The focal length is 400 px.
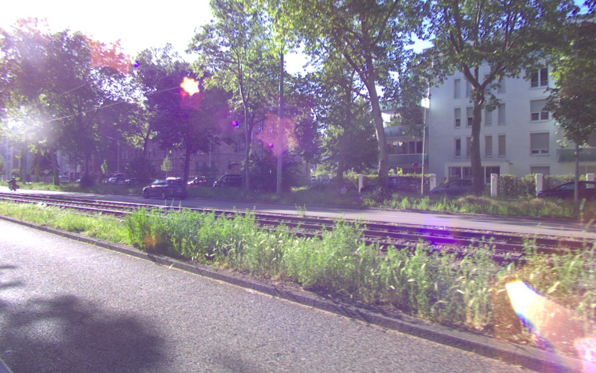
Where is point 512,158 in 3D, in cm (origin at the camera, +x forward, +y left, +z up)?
(3586, -1963, 244)

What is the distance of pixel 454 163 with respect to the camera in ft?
123

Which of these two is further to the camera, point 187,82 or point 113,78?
point 113,78

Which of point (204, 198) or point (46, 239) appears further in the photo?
point (204, 198)

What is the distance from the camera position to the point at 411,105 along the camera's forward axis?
2913 centimetres

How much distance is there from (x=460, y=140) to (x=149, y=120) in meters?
32.7

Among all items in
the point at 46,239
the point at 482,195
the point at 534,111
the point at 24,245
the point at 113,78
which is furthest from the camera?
the point at 113,78

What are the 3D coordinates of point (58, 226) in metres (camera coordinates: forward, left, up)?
(10.58, 6.21, -1.00)

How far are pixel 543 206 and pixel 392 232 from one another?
34.2 ft

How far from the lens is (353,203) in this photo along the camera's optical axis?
2186 cm

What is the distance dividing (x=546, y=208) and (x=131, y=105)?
42540 millimetres

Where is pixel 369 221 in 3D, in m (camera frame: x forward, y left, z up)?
(13.33, -2.38, -1.13)

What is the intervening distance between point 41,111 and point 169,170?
1018 inches

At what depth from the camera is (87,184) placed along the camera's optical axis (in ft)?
158

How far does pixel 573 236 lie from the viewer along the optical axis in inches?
376

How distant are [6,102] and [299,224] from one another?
5367 centimetres

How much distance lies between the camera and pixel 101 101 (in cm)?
4213

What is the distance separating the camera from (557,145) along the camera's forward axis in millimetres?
33501

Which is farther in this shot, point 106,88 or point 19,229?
point 106,88

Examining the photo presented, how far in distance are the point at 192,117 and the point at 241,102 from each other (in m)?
10.7

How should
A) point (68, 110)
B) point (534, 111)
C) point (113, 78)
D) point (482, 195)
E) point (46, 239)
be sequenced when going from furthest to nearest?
point (68, 110)
point (113, 78)
point (534, 111)
point (482, 195)
point (46, 239)

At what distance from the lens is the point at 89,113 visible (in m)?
47.0

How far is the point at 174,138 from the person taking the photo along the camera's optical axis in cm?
3896
